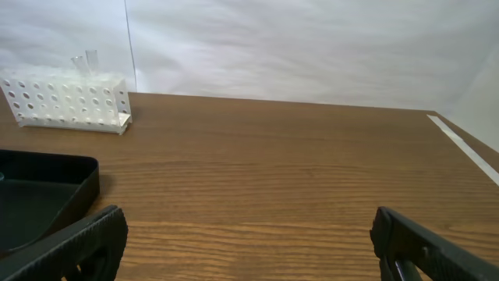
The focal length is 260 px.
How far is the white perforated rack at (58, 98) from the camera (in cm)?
45.3
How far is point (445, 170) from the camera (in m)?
0.460
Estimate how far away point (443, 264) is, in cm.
6.5
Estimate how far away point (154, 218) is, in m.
0.309
